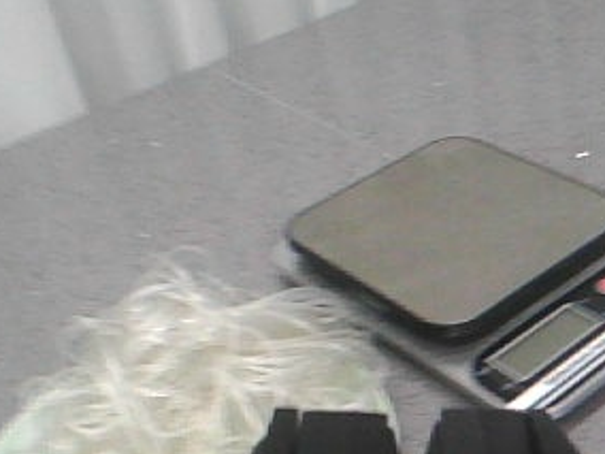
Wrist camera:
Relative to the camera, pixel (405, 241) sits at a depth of 52.2 cm.
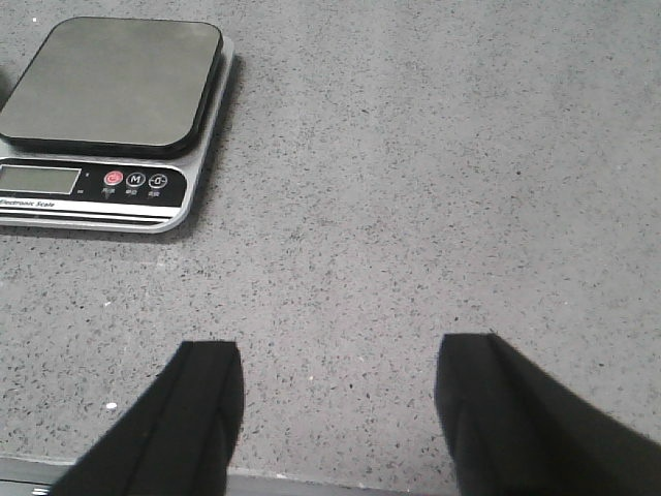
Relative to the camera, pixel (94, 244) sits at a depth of 33.0 cm.
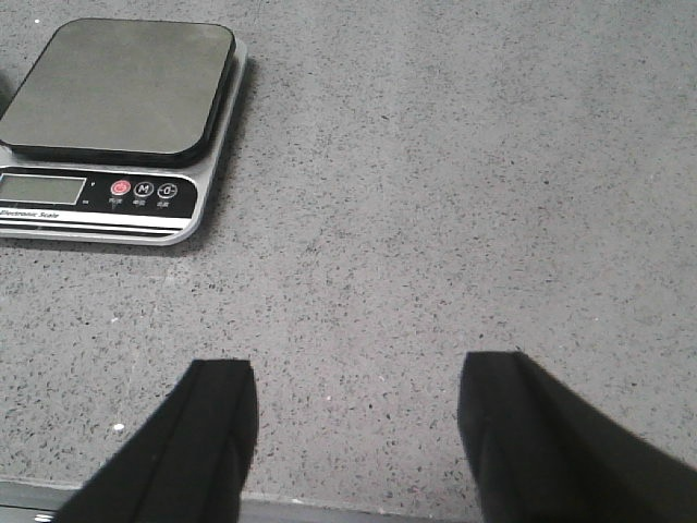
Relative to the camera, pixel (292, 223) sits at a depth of 34.8 cm.
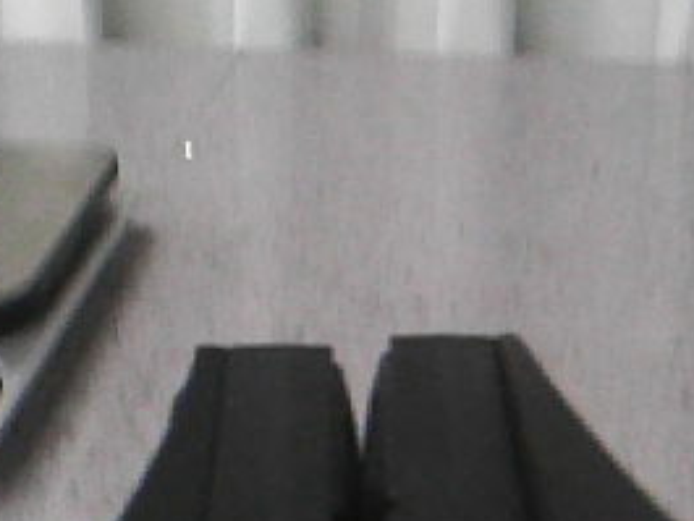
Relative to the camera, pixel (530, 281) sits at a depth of 48.8 cm.
